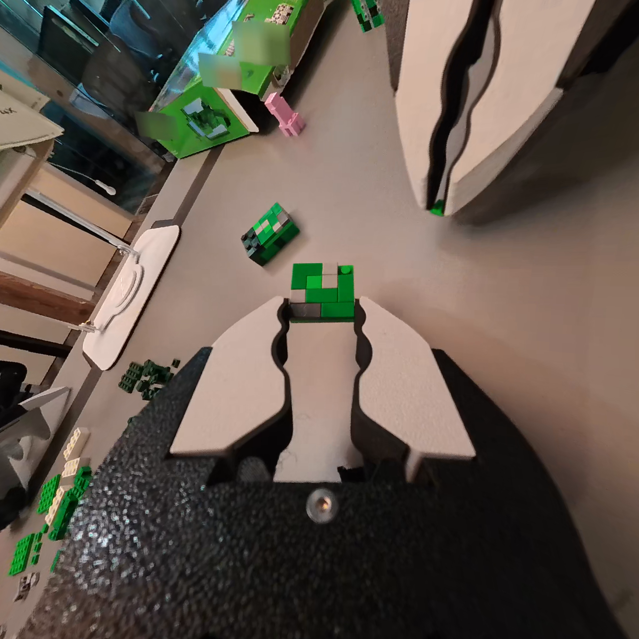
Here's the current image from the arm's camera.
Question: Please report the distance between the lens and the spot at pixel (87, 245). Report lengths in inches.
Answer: 116.8 inches

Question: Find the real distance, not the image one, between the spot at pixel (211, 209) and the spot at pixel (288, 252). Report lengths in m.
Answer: 0.194 meters

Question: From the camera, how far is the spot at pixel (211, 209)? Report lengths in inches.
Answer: 14.2 inches

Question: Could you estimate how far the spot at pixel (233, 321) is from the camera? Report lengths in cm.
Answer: 24.2 centimeters

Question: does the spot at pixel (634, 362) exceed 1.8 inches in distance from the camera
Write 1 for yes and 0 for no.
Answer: 1

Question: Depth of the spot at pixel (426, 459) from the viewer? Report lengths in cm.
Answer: 6.2 centimeters

